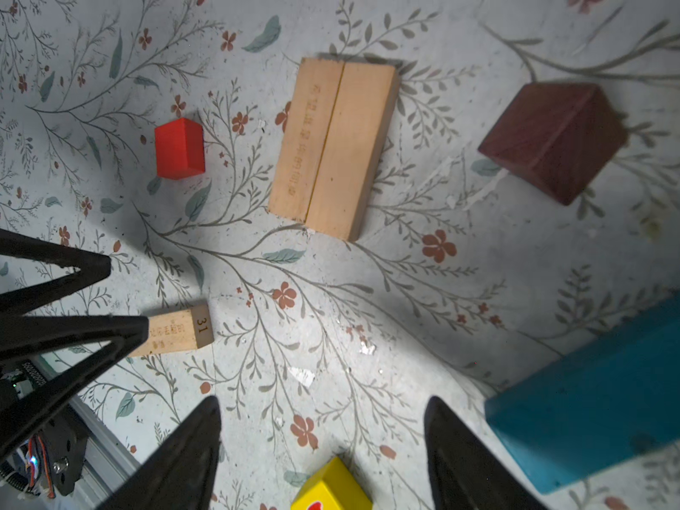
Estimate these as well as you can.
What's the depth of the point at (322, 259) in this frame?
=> 15.7 cm
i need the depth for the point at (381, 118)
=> 12.8 cm
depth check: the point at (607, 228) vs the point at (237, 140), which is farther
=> the point at (237, 140)
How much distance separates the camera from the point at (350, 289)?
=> 15.2 cm
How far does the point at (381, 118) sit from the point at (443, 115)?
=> 2.9 cm
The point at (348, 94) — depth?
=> 13.2 cm
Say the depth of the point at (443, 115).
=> 13.2 cm
